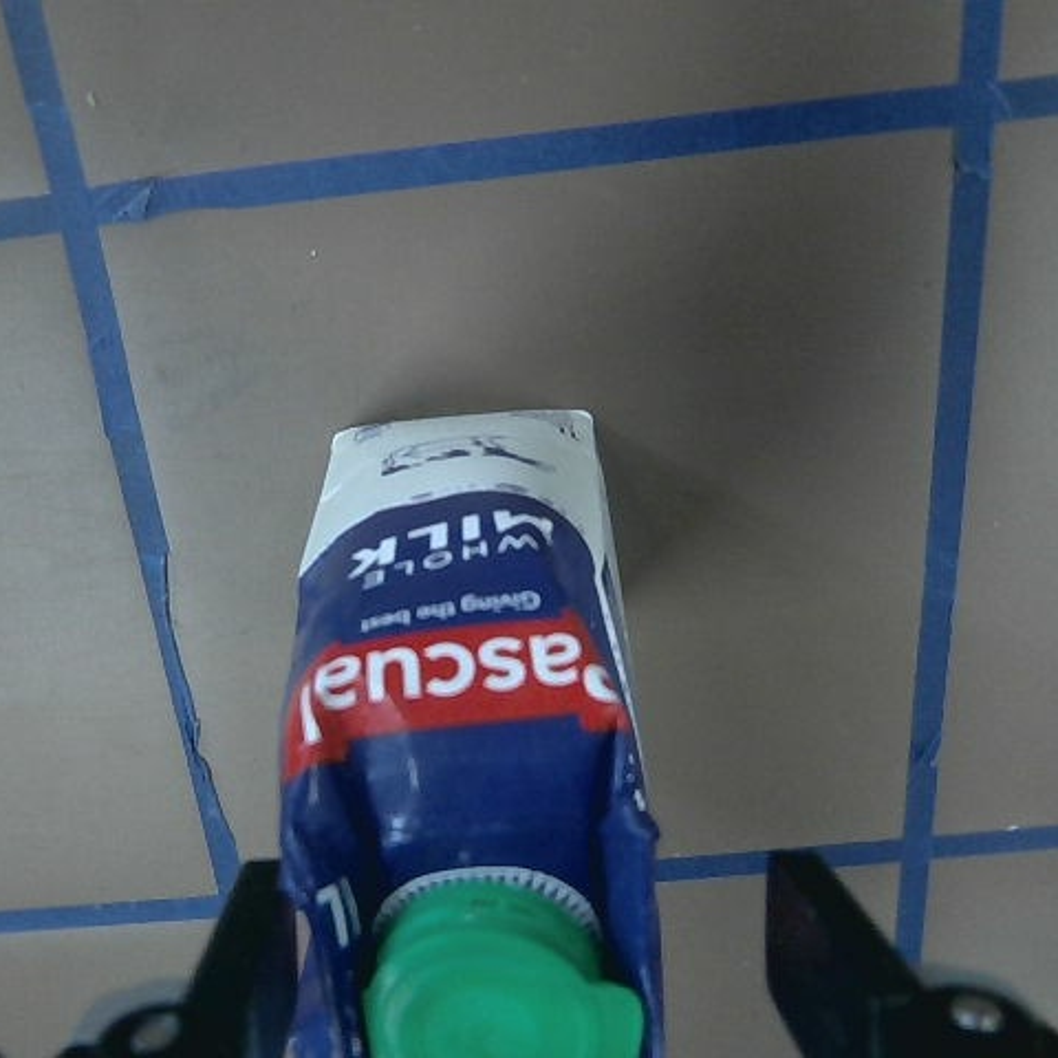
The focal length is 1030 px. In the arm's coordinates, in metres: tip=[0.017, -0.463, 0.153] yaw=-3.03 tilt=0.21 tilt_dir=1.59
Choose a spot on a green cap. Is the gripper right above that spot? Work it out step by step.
Green cap: pixel (488, 970)
Where the gripper would land: (500, 553)
Offset right in the image: about -0.007 m
Offset up in the image: about 0.015 m (measured in the arm's xy plane; from this camera angle, the point appears below the landing spot)
Image right, in the arm's axes = (cos(yaw), sin(yaw)) = (cos(-3.03), sin(-3.03)) = (-0.994, -0.111)
Image up, in the arm's axes = (-sin(yaw), cos(yaw)) = (0.111, -0.994)
Move = offset right * image right + offset up * image up = -0.007 * (-0.994, -0.111) + 0.015 * (0.111, -0.994) = (0.009, -0.014) m
New position = tip + move = (0.017, -0.463) + (0.009, -0.014) = (0.026, -0.477) m
Distance to move = sqrt(0.009^2 + (-0.014)^2) = 0.017 m
Lined up (within 0.02 m)? 0.017 < 0.02, so yes
